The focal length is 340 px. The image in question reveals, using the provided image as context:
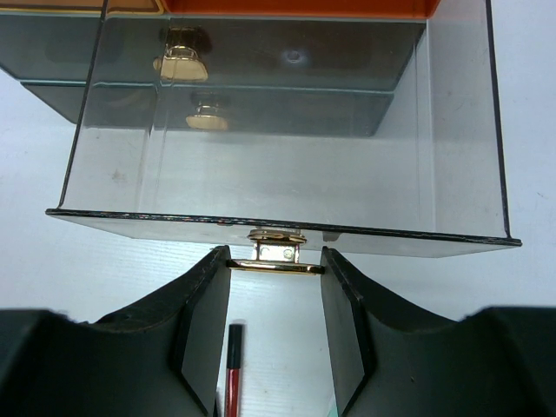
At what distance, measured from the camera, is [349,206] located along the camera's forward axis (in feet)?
1.13

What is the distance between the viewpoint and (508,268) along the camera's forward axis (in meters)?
0.33

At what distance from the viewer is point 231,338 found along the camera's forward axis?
315 millimetres

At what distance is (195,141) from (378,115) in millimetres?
189

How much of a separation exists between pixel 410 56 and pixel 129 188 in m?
0.28

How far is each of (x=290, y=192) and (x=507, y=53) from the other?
28.9 cm

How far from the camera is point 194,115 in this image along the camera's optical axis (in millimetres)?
325

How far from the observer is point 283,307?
32.6cm

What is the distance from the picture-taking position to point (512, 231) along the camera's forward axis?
0.33 meters

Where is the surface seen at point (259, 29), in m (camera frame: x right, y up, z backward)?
(-0.010, 0.114, -0.220)

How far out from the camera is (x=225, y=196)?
354mm

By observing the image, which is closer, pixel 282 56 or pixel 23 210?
pixel 282 56

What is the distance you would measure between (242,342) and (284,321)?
44mm

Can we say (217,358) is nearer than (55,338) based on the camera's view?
No

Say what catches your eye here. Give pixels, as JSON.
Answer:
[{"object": "drawer", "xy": [391, 233]}]

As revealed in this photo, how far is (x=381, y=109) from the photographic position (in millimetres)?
302

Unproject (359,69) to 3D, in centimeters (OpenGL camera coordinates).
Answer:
(6.2, 10.1, -25.0)

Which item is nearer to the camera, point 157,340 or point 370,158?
point 157,340
